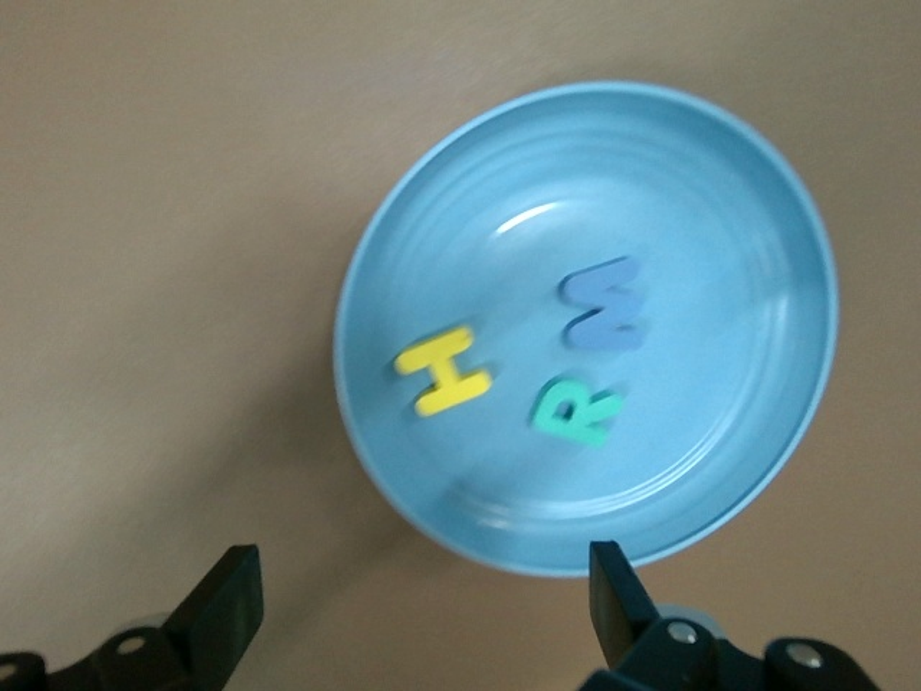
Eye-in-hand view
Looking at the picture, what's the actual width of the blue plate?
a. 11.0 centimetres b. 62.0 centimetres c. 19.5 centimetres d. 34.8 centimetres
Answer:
c.
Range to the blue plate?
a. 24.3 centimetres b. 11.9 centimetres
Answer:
a.
